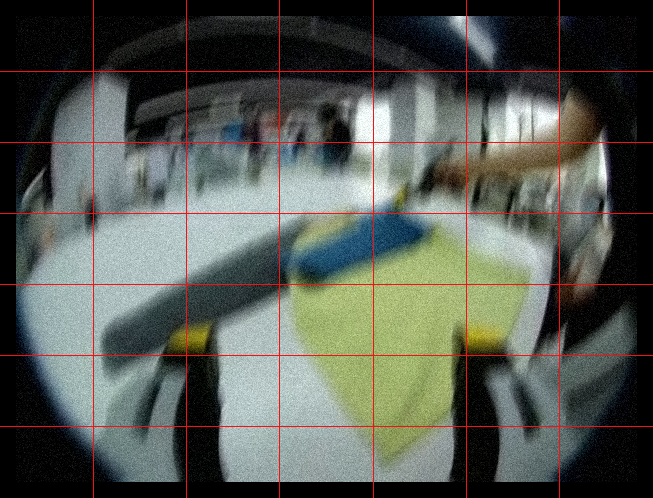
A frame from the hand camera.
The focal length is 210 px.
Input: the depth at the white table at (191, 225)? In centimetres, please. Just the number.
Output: 46.2
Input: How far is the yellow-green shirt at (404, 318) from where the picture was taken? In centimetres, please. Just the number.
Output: 21.2
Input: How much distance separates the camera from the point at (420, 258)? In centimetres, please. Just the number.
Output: 32.9
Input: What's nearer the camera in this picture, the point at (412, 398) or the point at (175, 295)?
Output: point at (412, 398)
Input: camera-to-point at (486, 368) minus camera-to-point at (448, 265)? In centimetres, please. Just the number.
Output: -25.2
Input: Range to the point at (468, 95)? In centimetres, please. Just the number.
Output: 311.1
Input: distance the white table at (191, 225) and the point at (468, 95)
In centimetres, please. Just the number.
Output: 560.5
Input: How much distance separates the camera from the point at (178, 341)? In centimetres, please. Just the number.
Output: 7.1
